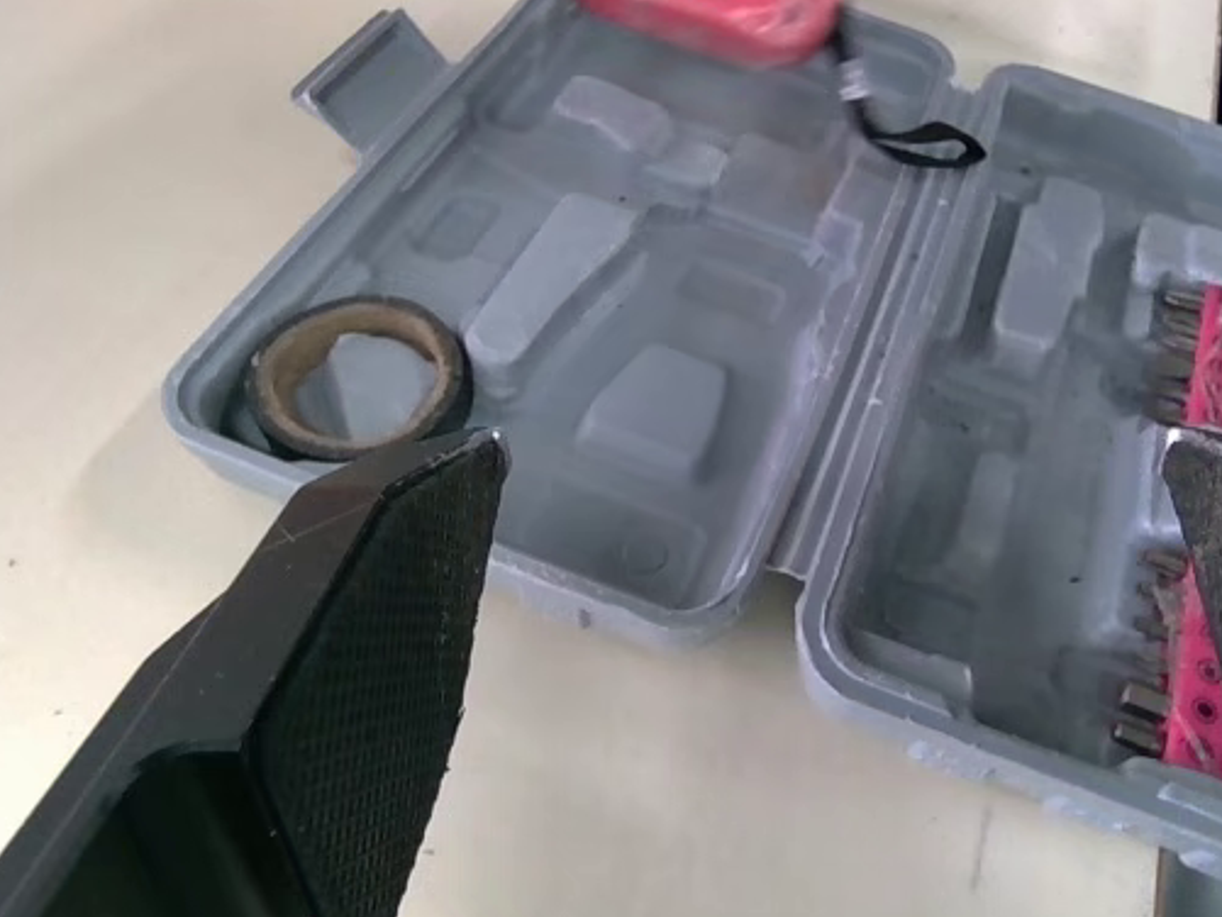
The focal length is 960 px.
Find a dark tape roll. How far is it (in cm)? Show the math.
Pixel: (293, 349)
Opposite edges: (249, 408), (459, 345)
Size in the image = √((459 − 249)² + (408 − 345)²) = 219 px
True size ≈ 4.2 cm
Depth = focal length × true size / size in the image = 960 × 4.2 / 219 = 18.4 cm
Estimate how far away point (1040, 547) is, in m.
0.201
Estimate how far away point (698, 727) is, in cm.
17.2
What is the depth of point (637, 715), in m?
0.172
